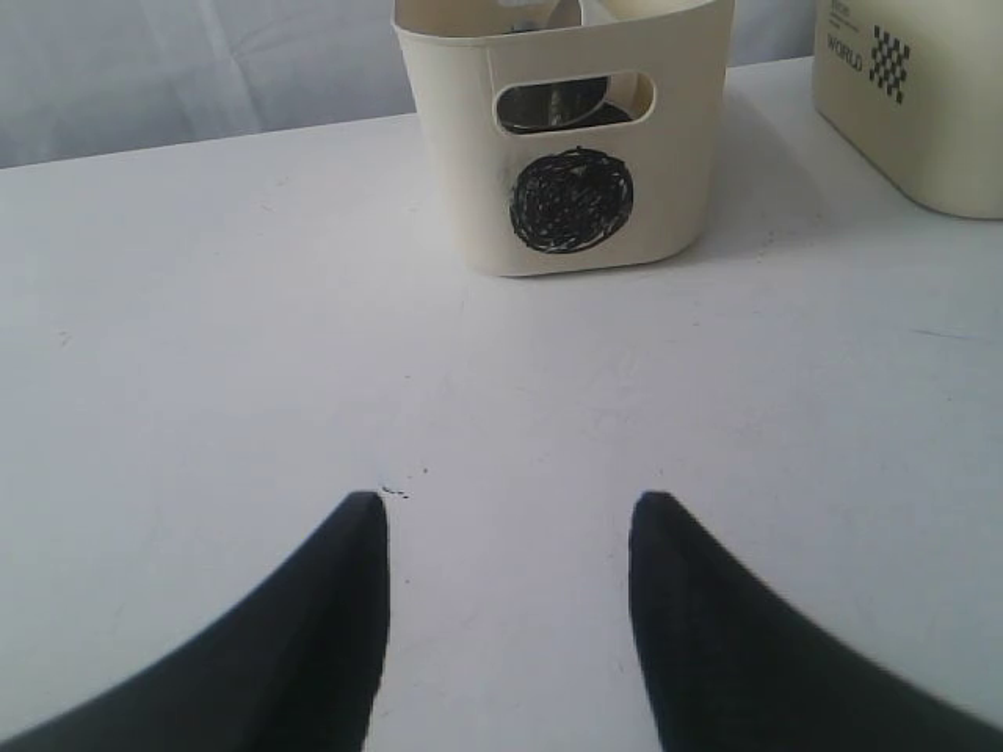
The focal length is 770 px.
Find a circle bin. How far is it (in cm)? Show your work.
Position in the image: (593, 196)
Edges: (425, 137), (715, 137)
Size in pixels = 715 - 425 = 290 px
Physical size ≈ 14.3 cm
Depth = focal length * physical size / size in pixels = 770 * 14.3 / 290 = 38.0 cm
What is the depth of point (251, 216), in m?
0.553
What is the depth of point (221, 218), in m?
0.556
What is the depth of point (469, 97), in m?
0.346
